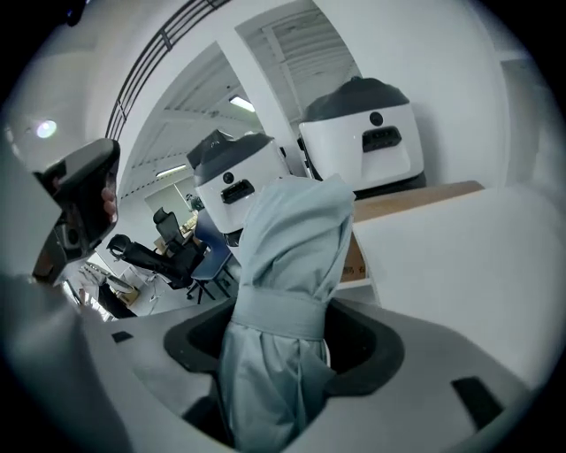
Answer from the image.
Between point (306, 339) and point (382, 142), the one that lies farther from the camera is point (382, 142).
The range from the camera to the umbrella near (288, 265) is 88 millimeters.
Between point (291, 263) and point (286, 106), the more distant from the lens is point (286, 106).
Relative to the camera, point (381, 124) is deeper than point (224, 304) by 248 millimeters.
